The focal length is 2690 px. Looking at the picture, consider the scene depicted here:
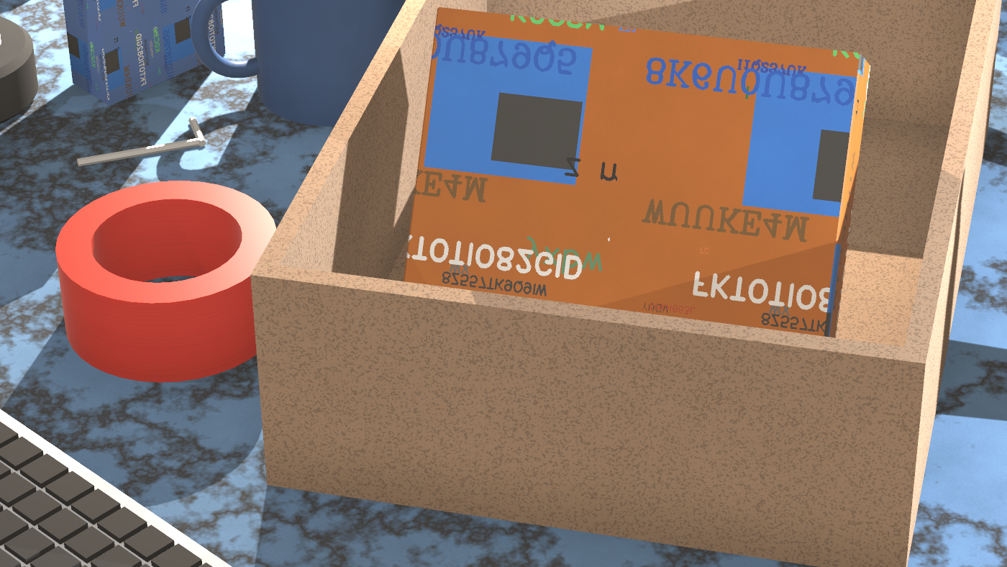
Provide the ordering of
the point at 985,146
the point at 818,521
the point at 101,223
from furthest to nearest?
the point at 985,146 > the point at 101,223 > the point at 818,521

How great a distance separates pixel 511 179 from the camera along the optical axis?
1.271 m

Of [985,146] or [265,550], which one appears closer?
[265,550]

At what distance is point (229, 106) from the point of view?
1552 mm

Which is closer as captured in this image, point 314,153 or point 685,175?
point 685,175

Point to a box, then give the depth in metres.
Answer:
(638, 170), 1.259 metres

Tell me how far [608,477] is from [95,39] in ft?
1.584

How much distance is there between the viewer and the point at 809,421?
1.169m

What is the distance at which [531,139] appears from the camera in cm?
126.9

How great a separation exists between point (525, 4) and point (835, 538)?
0.456 meters

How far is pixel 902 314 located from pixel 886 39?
0.654ft

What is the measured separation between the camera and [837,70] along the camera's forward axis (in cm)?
124.0

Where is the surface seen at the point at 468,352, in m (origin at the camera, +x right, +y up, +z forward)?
(-0.015, -0.031, 1.193)

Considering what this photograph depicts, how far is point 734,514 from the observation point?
1.208 metres

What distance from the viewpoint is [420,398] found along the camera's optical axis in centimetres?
121.5

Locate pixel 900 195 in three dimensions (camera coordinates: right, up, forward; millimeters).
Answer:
(216, 48, 1461)

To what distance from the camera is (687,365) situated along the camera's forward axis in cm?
116.8

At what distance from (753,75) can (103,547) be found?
0.368 metres
